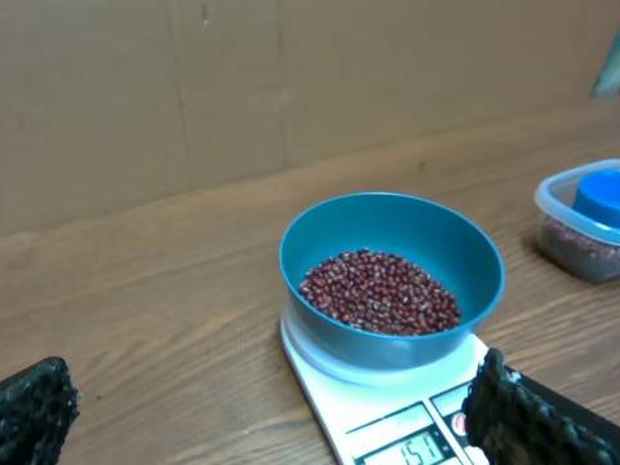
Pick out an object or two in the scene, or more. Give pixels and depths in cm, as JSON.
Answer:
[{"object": "scale", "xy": [382, 401], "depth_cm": 31.8}, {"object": "bowl", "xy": [482, 279], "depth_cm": 34.1}]

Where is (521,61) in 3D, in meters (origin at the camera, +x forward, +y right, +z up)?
(0.761, 0.369, 0.301)

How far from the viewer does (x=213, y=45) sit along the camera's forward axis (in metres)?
0.519

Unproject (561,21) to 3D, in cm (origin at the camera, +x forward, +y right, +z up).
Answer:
(75.5, 43.3, 36.6)

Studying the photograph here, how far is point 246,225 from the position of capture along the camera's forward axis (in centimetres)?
53.5

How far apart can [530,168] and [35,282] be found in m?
0.688

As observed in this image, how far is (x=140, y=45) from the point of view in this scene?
48.2cm

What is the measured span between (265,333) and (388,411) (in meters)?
0.134

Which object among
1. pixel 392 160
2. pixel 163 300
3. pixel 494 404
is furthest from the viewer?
pixel 392 160

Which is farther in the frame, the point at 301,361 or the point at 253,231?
the point at 253,231

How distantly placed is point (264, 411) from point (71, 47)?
438mm

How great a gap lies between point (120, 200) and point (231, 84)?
22.1cm

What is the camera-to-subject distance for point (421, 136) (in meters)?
0.747

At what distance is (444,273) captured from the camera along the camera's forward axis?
38.6 cm

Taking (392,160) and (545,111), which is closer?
(392,160)

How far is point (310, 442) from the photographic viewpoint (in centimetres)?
31.3

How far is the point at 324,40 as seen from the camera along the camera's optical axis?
0.582 metres

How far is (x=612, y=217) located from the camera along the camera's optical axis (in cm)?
43.1
